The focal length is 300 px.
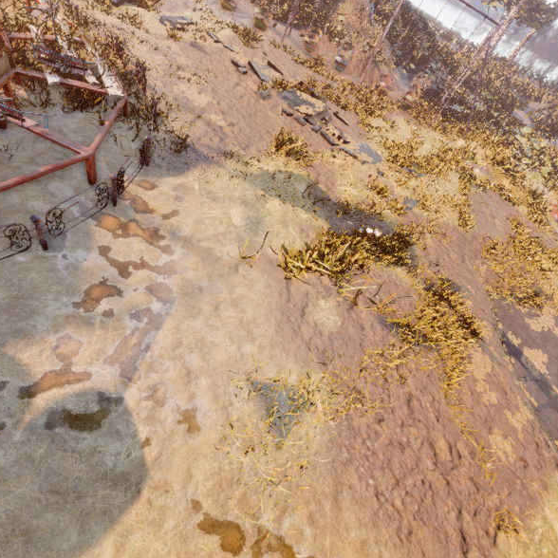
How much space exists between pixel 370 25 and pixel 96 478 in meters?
33.3

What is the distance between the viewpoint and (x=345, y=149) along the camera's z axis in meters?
15.0

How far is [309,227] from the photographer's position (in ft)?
33.4

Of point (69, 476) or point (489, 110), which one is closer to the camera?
point (69, 476)

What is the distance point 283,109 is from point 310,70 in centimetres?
798

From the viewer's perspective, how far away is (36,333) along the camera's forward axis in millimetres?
5521

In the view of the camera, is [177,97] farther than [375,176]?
No

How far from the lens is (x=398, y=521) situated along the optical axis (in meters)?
5.93

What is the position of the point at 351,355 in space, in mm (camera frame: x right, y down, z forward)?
(1870, 1971, 7778)

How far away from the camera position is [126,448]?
5.03 metres

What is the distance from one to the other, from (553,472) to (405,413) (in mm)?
4838

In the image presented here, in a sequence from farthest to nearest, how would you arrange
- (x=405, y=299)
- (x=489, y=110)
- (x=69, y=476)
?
1. (x=489, y=110)
2. (x=405, y=299)
3. (x=69, y=476)

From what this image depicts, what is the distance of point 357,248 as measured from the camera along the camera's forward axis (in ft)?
32.7

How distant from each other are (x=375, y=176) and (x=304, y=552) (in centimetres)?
1331

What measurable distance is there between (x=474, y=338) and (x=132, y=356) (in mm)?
9797

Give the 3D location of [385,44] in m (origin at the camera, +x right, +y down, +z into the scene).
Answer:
(9.07, -19.91, 26.33)

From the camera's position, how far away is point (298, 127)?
14631mm

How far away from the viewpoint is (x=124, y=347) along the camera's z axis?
594 centimetres

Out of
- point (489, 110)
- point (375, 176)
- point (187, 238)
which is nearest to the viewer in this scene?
point (187, 238)

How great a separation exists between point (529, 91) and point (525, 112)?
9.42 m

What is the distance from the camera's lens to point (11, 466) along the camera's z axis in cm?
440

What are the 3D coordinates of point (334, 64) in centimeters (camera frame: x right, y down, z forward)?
(397, -1529, 2203)
